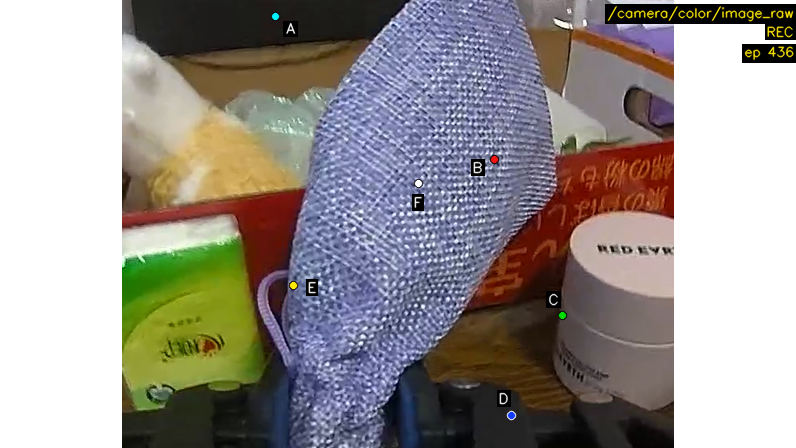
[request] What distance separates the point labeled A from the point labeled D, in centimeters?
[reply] 35.3
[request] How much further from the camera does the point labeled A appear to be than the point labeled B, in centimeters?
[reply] 24.5
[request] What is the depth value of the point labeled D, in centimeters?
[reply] 9.4
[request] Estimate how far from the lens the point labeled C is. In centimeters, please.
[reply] 20.3
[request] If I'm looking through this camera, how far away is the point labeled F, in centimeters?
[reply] 13.3
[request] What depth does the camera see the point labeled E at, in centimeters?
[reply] 13.3
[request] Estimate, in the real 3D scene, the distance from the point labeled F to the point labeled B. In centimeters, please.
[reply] 2.1
